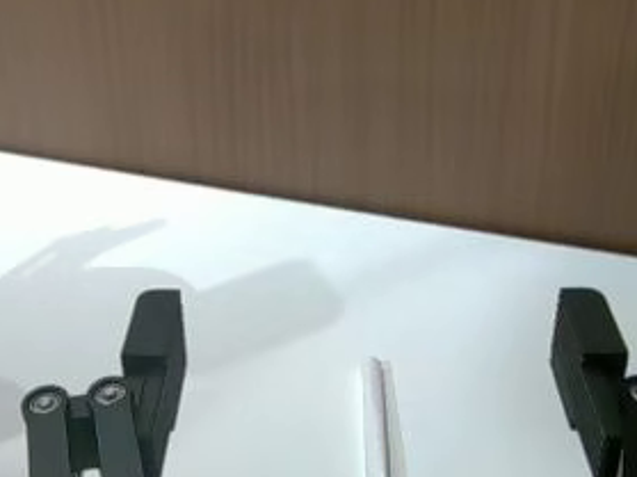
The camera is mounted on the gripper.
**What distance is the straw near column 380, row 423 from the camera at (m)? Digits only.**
0.350

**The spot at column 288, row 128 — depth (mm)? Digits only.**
475

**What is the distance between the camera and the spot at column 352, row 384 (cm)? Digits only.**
37.1

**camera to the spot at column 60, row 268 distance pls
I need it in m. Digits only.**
0.440

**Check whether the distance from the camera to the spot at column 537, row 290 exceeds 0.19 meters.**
Yes

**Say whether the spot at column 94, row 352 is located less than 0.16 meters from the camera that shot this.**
No

